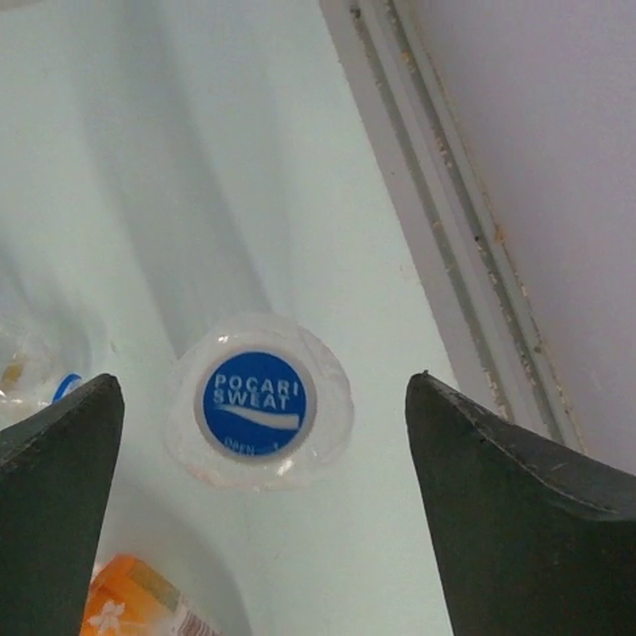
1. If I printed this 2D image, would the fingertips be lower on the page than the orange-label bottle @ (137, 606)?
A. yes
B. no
B
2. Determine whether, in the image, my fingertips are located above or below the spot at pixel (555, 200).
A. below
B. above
A
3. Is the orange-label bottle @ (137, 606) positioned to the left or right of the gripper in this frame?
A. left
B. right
A
